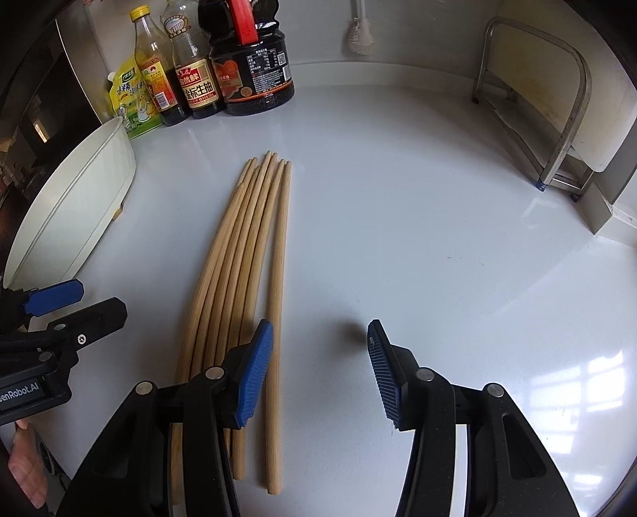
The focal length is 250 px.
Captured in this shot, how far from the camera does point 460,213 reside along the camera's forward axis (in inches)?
6.30

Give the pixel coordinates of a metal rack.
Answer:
(549, 119)

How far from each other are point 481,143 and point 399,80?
0.566ft

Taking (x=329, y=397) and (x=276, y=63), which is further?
(x=276, y=63)

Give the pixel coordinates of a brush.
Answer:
[360,35]

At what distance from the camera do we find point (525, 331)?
0.114 metres

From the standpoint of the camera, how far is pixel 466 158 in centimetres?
19.2

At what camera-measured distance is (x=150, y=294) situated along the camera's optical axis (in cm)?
15.3

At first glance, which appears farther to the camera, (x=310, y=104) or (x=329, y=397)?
(x=310, y=104)

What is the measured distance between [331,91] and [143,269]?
327mm

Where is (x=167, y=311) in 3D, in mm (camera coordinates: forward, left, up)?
(145, 106, -28)

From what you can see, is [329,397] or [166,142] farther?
[166,142]

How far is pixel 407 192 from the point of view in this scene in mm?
173

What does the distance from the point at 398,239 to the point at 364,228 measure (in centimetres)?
2.4

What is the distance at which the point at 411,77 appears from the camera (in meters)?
0.265

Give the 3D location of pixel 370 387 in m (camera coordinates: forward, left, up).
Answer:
(0.114, -0.026, -0.060)

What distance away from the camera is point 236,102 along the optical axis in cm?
25.0

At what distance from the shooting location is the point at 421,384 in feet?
0.230

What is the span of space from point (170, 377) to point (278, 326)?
0.081 metres
